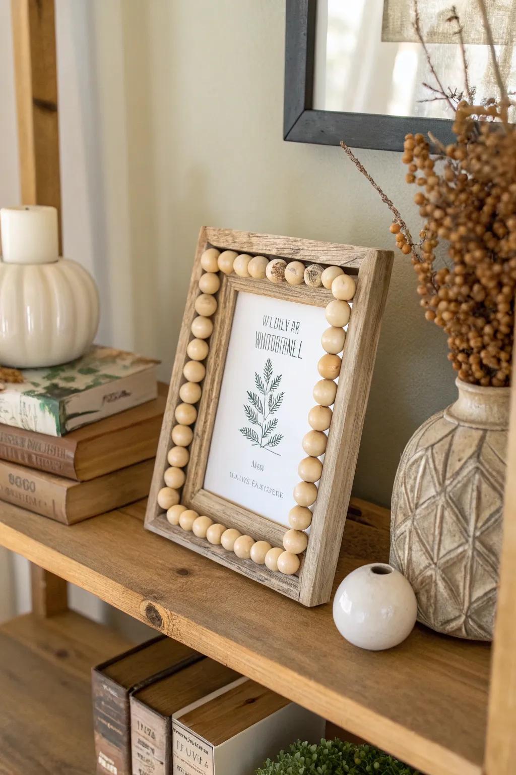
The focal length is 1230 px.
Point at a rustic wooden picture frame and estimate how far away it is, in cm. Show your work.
Location: (342, 407)
Edges: (253, 577), (299, 239)
Apparent span = √((299 − 253)² + (577 − 239)²) = 341 px
Real span ≈ 25.4 cm
Distance from the camera = focal length × real span / apparent span = 1230 × 25.4 / 341 = 91.6 cm
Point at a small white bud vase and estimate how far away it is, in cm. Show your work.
Location: (374, 607)
Edges: (373, 650), (377, 562)
Apparent span = √((377 − 373)² + (650 − 562)²) = 88 px
Real span ≈ 6.0 cm
Distance from the camera = focal length × real span / apparent span = 1230 × 6.0 / 88 = 83.9 cm
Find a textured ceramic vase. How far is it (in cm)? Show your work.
Location: (453, 512)
Edges: (446, 633), (462, 382)
Apparent span = √((462 − 446)² + (633 − 382)²) = 252 px
Real span ≈ 17.4 cm
Distance from the camera = focal length × real span / apparent span = 1230 × 17.4 / 252 = 84.9 cm
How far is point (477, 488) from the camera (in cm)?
83.5
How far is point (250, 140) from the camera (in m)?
1.10
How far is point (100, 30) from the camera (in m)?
1.20
